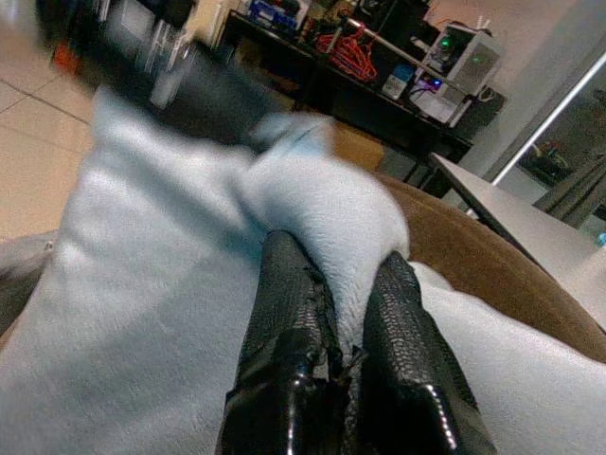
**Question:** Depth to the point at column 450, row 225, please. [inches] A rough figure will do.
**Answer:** 27

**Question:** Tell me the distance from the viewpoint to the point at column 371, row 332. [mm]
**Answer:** 62

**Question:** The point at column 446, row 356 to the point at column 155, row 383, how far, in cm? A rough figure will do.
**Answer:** 7

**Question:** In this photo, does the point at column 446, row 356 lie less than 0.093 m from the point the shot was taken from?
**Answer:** Yes

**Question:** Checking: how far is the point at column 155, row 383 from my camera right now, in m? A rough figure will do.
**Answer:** 0.09

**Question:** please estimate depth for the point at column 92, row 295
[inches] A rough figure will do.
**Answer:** 4

